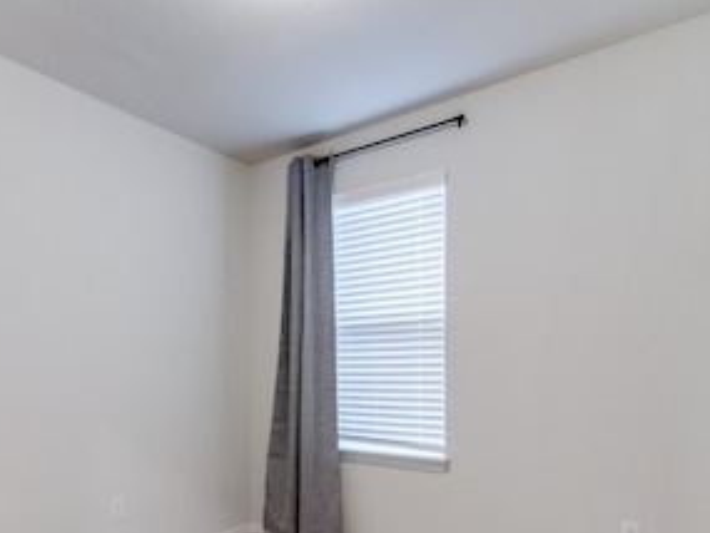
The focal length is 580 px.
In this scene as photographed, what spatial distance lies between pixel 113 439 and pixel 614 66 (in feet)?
9.17

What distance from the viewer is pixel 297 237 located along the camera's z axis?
3.43 m

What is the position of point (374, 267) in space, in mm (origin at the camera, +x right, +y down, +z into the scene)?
(74, 45, 3297)

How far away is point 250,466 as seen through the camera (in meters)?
3.49

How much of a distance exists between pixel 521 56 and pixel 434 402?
160 cm

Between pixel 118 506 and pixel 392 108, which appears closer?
pixel 118 506

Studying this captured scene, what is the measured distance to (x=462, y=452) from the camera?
9.25ft

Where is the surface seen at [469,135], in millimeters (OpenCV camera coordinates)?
(511, -581, 3082)

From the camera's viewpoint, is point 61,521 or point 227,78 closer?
point 61,521

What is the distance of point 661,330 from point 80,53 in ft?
8.63

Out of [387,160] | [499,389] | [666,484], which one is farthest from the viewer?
[387,160]

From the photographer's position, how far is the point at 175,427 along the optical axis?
304 cm

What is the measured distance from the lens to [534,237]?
9.25 ft

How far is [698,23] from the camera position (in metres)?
2.63

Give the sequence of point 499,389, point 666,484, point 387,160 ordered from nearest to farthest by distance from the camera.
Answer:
point 666,484 < point 499,389 < point 387,160

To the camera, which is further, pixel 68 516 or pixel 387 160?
pixel 387 160

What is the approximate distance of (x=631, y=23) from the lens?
8.66 feet

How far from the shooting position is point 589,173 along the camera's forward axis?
9.02 ft

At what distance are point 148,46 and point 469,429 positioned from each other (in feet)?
7.30

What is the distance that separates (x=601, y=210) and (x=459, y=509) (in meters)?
1.49

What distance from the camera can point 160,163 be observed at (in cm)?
323

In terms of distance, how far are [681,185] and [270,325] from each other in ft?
7.19

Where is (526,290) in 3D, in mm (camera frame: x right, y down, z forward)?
(746, 146, 2794)
